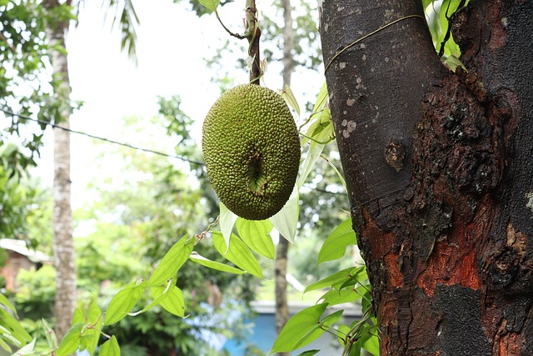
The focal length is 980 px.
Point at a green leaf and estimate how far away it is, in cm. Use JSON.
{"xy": [340, 278], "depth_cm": 226.4}
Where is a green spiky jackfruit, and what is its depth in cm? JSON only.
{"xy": [251, 151], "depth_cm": 199.1}
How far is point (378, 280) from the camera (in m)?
1.800
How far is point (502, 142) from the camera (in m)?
1.737
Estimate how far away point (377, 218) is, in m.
1.792
